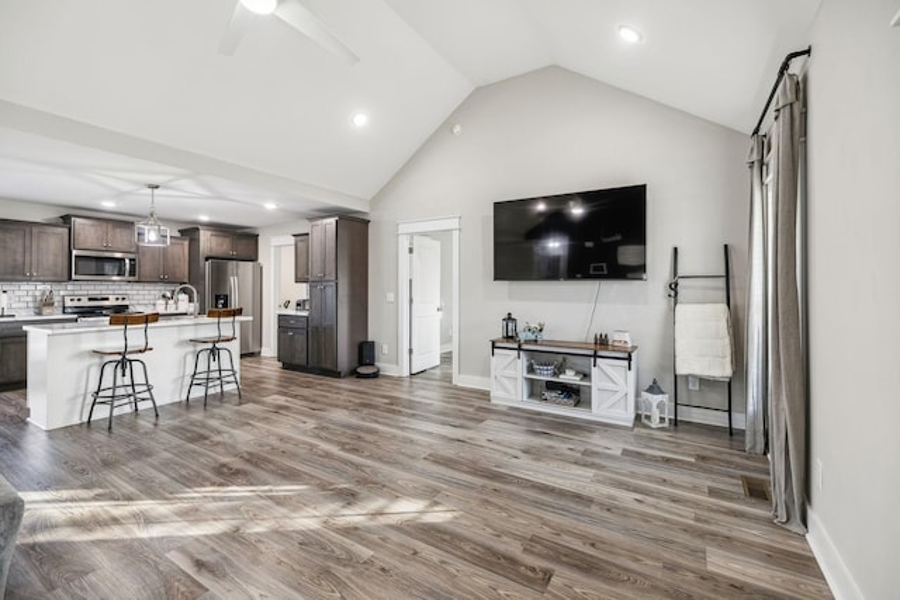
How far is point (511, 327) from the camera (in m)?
4.734
